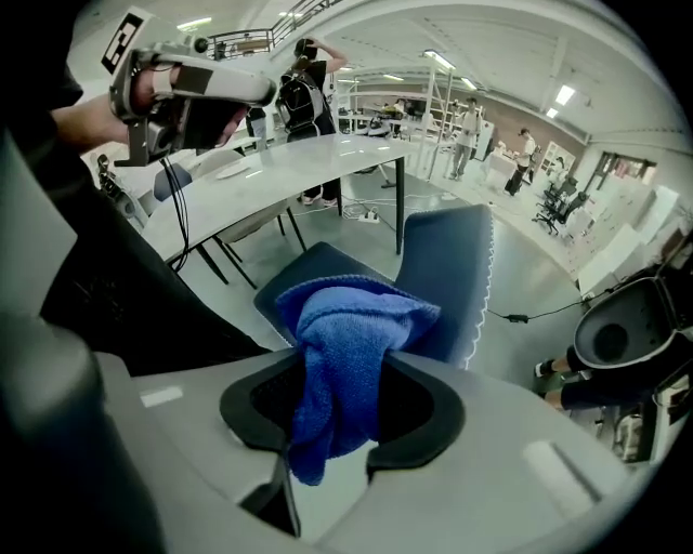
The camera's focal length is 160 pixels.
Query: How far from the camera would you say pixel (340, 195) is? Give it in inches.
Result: Around 53.1 inches
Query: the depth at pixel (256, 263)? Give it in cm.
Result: Around 121.2 centimeters
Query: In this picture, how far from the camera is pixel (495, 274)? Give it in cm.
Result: Around 110.8 centimeters
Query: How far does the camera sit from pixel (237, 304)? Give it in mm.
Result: Around 995 millimeters
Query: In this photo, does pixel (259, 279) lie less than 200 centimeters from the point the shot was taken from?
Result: Yes
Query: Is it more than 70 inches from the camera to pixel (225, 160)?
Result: No
